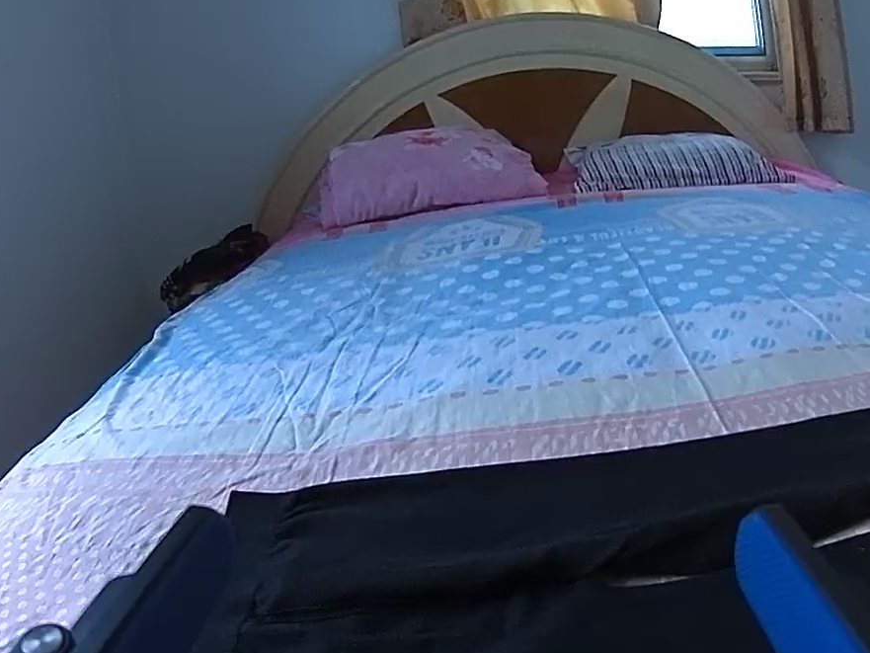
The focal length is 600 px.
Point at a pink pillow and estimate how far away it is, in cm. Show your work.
Pixel: (397, 174)
Edge pixels: (320, 187), (527, 155)
Size in pixels = sqrt((527 - 320)^2 + (187 - 155)^2) = 209 px
Physical size: about 57.1 cm
Distance = focal length * physical size / size in pixels = 600 * 57.1 / 209 = 163.9 cm
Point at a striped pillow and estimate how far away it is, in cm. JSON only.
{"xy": [666, 161], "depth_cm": 161.5}
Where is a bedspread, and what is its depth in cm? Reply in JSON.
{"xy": [539, 326], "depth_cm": 75.8}
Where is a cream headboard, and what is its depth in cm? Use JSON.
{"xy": [556, 81], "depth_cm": 182.5}
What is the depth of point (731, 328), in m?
0.68
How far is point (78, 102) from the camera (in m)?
1.58
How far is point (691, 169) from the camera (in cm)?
158.4
